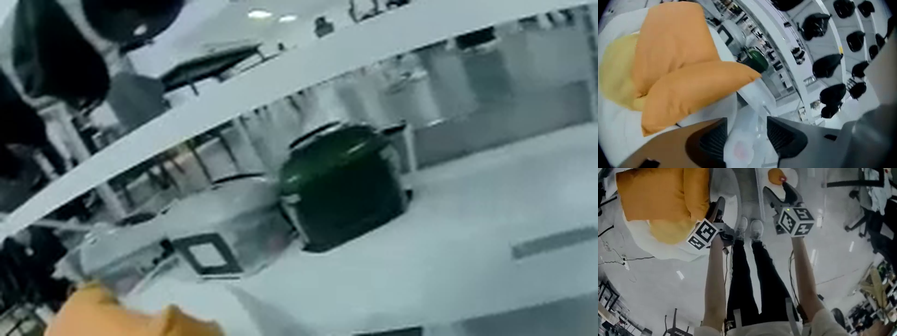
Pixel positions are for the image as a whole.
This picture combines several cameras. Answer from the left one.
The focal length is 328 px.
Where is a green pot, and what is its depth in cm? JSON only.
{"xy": [341, 184], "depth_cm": 76.1}
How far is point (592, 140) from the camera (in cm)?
73.5
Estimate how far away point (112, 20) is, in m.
0.355
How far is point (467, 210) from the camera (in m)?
0.722
